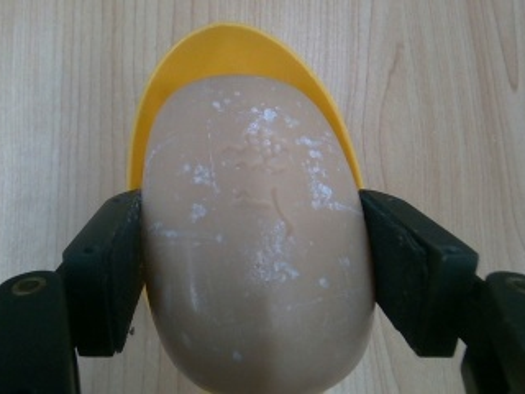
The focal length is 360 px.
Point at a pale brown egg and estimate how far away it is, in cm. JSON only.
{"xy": [261, 299], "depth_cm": 7.1}
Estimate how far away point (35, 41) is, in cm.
17.9
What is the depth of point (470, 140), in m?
0.177
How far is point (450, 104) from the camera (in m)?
0.180
